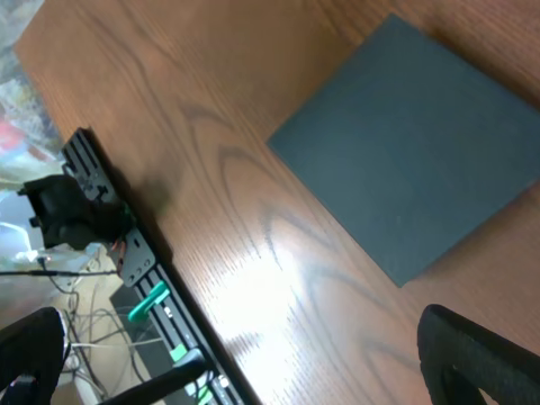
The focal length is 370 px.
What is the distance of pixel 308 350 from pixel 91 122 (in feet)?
1.745

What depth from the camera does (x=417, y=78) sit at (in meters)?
0.358

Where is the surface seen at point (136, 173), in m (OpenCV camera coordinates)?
(-0.220, -0.047, 0.583)

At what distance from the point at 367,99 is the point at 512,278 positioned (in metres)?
0.229

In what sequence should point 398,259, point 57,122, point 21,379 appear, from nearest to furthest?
point 21,379, point 398,259, point 57,122

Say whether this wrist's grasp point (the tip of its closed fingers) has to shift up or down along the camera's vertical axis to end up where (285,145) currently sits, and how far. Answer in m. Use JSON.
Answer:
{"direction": "up", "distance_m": 0.096}

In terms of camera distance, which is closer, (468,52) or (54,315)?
(54,315)

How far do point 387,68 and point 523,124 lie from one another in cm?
12.6

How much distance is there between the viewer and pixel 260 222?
490 millimetres

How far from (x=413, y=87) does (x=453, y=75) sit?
0.112 ft

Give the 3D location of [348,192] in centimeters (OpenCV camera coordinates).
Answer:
(7.6, -0.9, 36.9)

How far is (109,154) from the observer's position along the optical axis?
2.007 ft

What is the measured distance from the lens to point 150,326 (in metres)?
0.533

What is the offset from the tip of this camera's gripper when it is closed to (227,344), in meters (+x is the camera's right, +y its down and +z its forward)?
(-0.048, 0.157, 0.392)

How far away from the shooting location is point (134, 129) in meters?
0.597

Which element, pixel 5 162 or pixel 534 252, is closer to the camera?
pixel 534 252

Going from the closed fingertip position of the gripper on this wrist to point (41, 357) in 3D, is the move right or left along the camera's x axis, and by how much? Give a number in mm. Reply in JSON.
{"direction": "left", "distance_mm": 44}

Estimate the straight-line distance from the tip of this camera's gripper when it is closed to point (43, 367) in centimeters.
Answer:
4.7

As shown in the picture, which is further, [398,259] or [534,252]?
[534,252]

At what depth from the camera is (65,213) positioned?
44.2cm

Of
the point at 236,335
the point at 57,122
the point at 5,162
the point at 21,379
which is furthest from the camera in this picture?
the point at 5,162

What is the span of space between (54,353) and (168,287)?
1.442ft

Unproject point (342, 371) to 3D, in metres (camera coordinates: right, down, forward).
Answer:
(0.083, 0.196, 0.430)

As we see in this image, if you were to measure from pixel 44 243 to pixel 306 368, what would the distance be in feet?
1.163

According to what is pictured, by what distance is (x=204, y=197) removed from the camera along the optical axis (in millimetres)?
528

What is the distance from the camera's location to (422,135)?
1.148 ft

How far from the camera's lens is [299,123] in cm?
39.7
